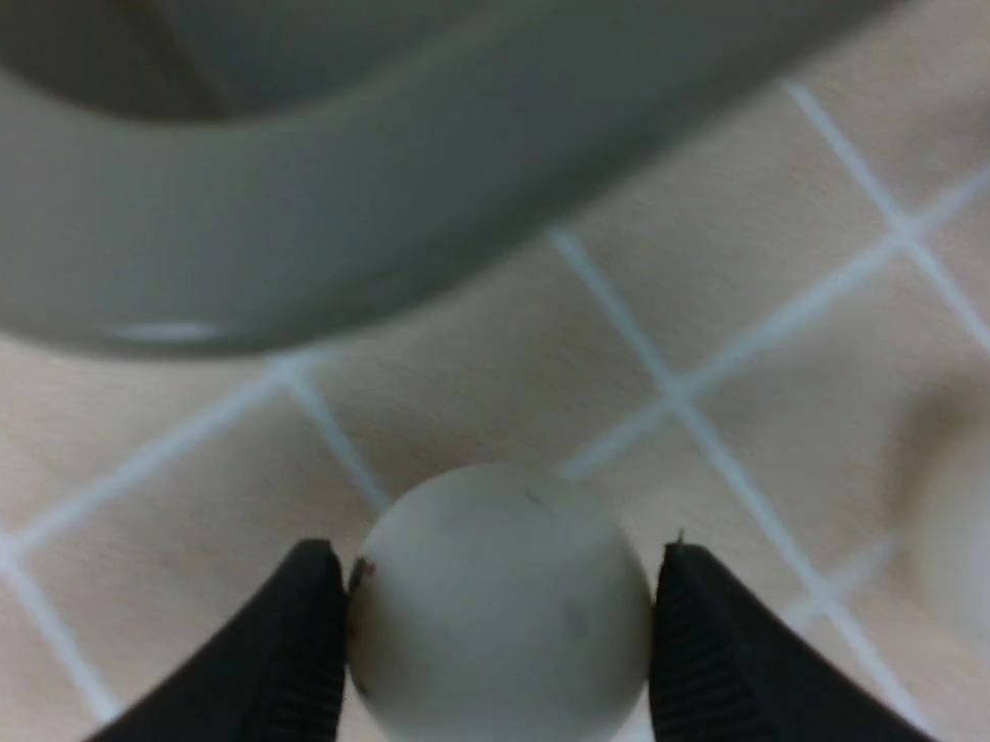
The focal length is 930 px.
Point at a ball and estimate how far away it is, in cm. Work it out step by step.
Pixel: (500, 609)
Edge pixels: (350, 603), (651, 603)
Apparent span = 651 - 350 = 301 px
Actual span ≈ 3.4 cm
Depth = focal length × actual span / apparent span = 930 × 3.4 / 301 = 10.5 cm
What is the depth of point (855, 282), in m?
0.152
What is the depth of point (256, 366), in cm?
14.0
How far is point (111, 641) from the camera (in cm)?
13.0
